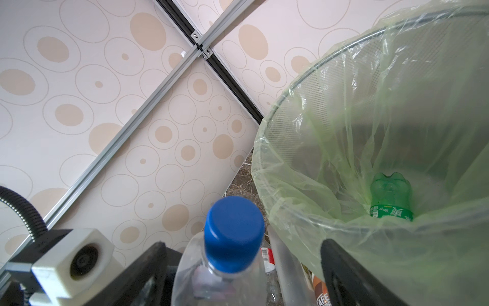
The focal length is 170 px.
### From the camera's view, which of left or right makes the statement 'the blue-capped bottle near column 221, row 276 lies to the ___ of the green yellow-capped bottle near column 391, row 190' untrue?
right

### Does `assert z(the green yellow-capped bottle near column 391, row 190) <= z(the blue-capped bottle near column 221, row 276)` pass, with z the distance along the camera's optical axis?
no

### Sliding the blue-capped bottle near column 221, row 276 toward the green yellow-capped bottle near column 391, row 190? Push it left or right, as the camera sees it?
right

